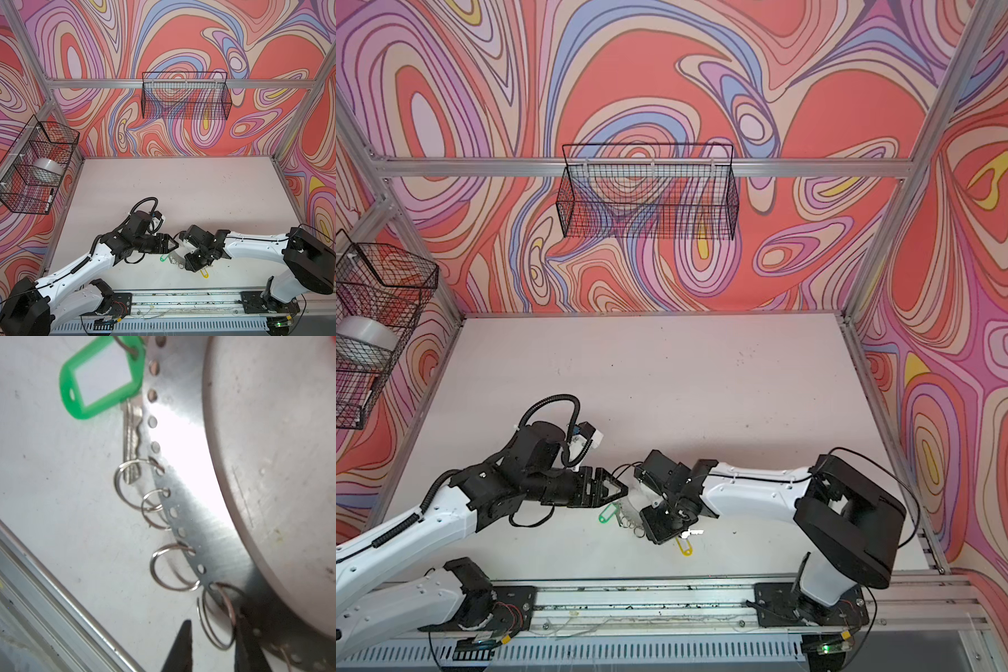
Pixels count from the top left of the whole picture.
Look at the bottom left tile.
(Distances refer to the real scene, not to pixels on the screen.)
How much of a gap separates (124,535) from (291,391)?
92mm

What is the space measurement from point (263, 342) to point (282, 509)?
0.159 feet

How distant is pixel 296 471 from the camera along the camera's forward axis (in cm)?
6.9

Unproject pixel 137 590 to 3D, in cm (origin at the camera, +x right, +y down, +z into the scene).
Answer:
(-1.4, 4.2, 12.8)

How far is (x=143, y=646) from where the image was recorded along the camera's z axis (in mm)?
139

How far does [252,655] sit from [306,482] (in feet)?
0.17

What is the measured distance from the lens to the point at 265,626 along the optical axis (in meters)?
0.09

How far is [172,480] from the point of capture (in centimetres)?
9.1

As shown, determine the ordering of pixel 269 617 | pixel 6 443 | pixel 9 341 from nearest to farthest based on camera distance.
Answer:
pixel 269 617 < pixel 9 341 < pixel 6 443

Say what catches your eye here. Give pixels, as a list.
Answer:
- split ring (216, 620)

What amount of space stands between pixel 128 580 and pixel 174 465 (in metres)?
0.07

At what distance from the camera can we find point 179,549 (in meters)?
0.10

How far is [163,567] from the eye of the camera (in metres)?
0.11

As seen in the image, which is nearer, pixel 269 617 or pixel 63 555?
pixel 269 617

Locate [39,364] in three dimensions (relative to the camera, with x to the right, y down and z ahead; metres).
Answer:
(-0.056, -0.059, 0.118)

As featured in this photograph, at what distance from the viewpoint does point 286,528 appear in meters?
0.07

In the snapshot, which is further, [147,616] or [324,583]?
[147,616]

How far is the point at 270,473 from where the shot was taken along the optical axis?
0.07 metres
